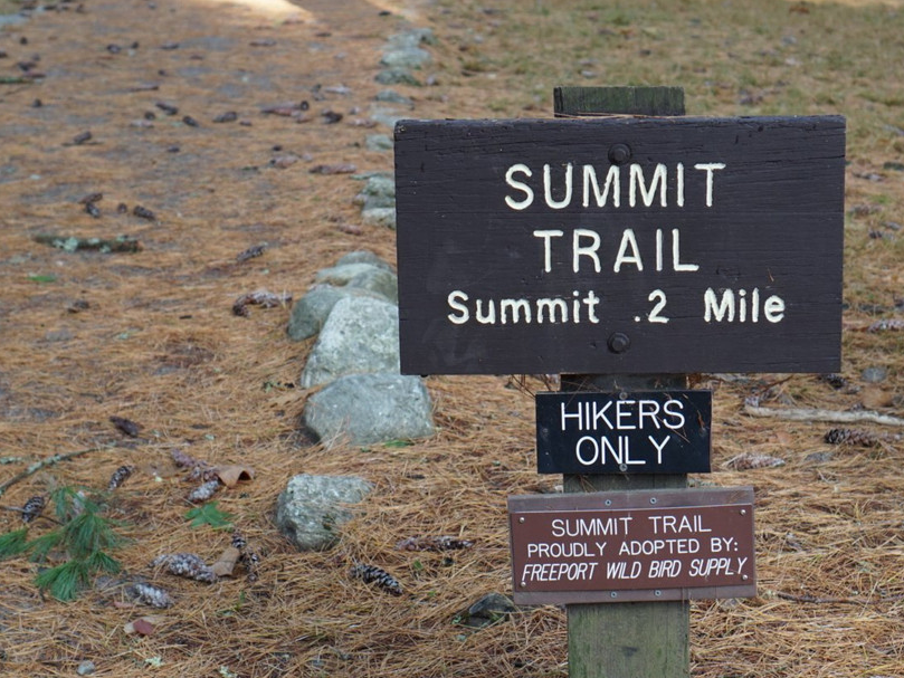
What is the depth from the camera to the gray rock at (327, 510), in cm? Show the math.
Edge pixels: (279, 494), (369, 493)
Actual span parallel to the image plane: about 25.6 cm
Span in pixels = sqrt((369 - 279)^2 + (494 - 493)^2) = 90 px
Focal length: about 1110 px
Depth = focal length * actual span / span in pixels = 1110 * 25.6 / 90 = 315.7 cm
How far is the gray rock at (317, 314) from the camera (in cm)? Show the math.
Edge pixels: (332, 285), (290, 339)
Actual span parallel to the image plane: about 26.8 cm
Span in pixels = sqrt((332 - 290)^2 + (339 - 285)^2) = 68 px
Depth = focal length * actual span / span in pixels = 1110 * 26.8 / 68 = 437.5 cm
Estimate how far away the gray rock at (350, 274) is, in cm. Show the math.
Edge pixels: (315, 279), (395, 273)
Actual span parallel to the image plane: about 34.8 cm
Span in pixels = sqrt((395 - 315)^2 + (279 - 273)^2) = 80 px
Depth = focal length * actual span / span in pixels = 1110 * 34.8 / 80 = 482.9 cm
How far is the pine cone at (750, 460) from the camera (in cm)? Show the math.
Edge pixels: (723, 464), (783, 459)
Actual span parallel to the image plane: about 19.1 cm
Span in pixels = sqrt((783 - 723)^2 + (464 - 459)^2) = 60 px
Depth = focal length * actual span / span in pixels = 1110 * 19.1 / 60 = 353.4 cm
